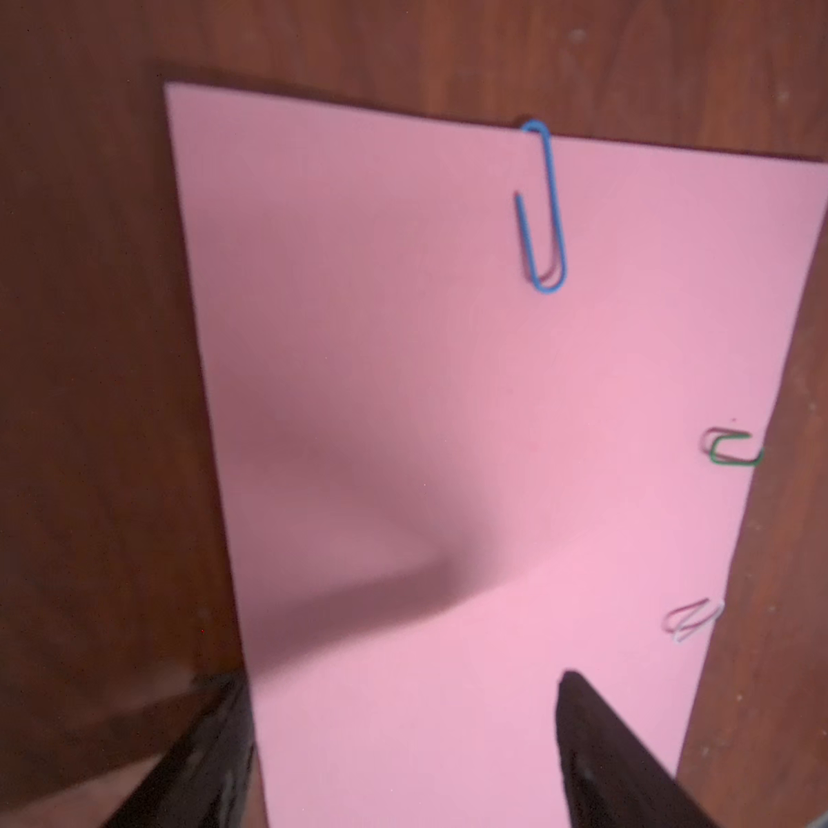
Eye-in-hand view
Going sideways from the left border of the picture to the pink document located at (480, 501), would the path cross the green paperclip located at (733, 435)'s horizontal position? -> no
If the robot collected items in top-down order as shown in the photo, which of the blue paperclip located at (535, 125) or the green paperclip located at (733, 435) would be collected earlier? -> the blue paperclip
Drawing a vertical line through the green paperclip located at (733, 435), how many of the blue paperclip located at (535, 125) and the green paperclip located at (733, 435) lie strictly to its left in the picture: none or one? -> one
Making a collage where they overlap and the real depth order is kept, which of the blue paperclip located at (535, 125) or the green paperclip located at (733, 435) goes in front? -> the blue paperclip
